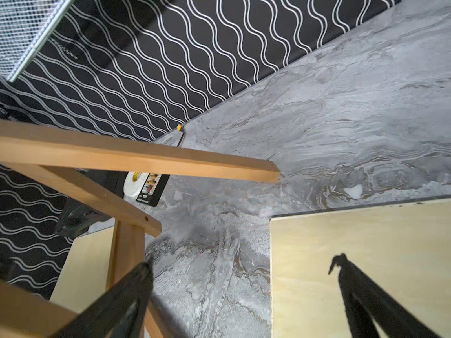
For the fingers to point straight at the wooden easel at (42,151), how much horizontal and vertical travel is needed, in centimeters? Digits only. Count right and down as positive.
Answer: (-11.5, -4.7)
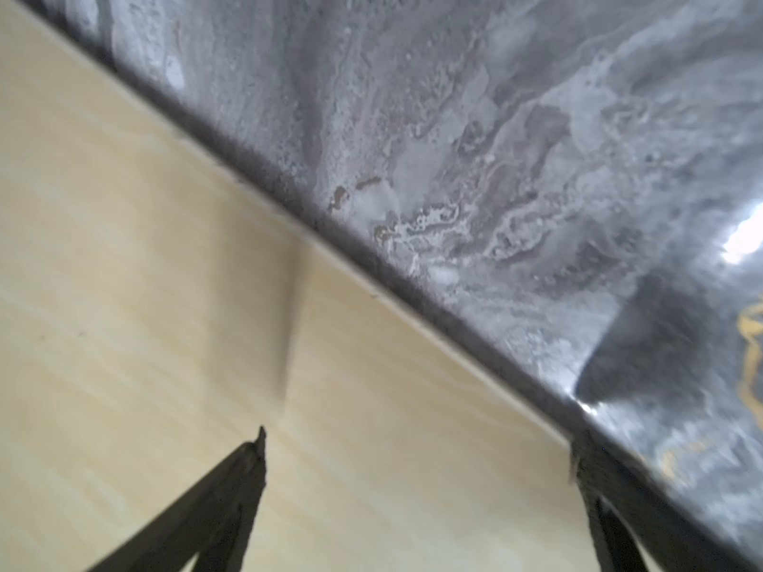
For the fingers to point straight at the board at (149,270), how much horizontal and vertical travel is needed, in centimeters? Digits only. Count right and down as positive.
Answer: (-11.6, -3.1)
